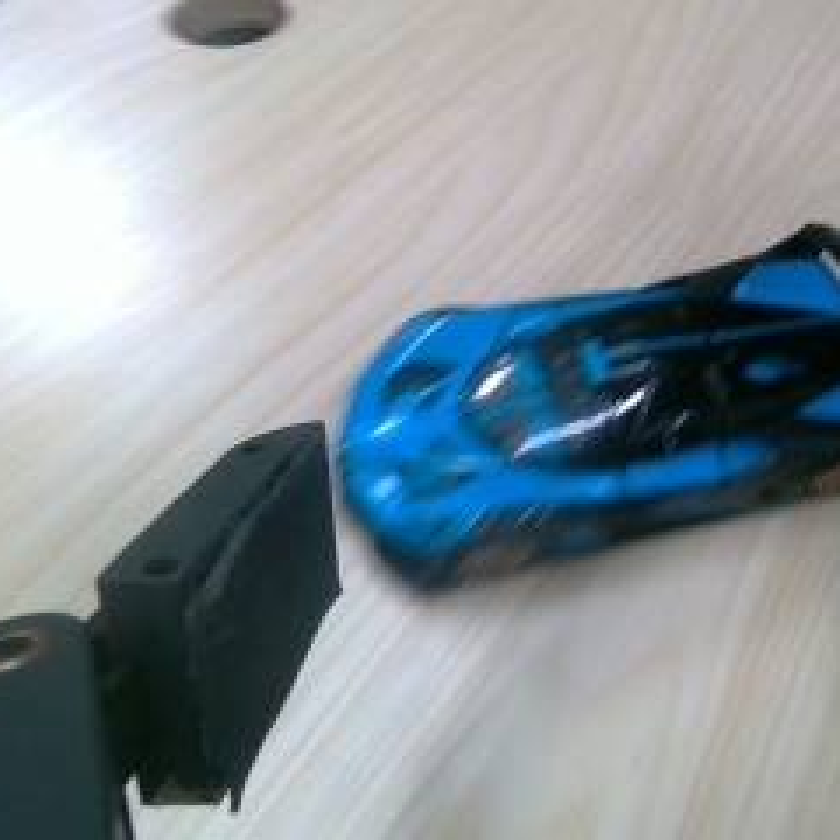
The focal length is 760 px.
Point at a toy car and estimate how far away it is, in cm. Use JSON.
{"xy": [568, 425], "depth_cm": 17.6}
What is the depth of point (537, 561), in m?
0.182
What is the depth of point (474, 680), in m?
0.168
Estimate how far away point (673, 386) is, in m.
0.176
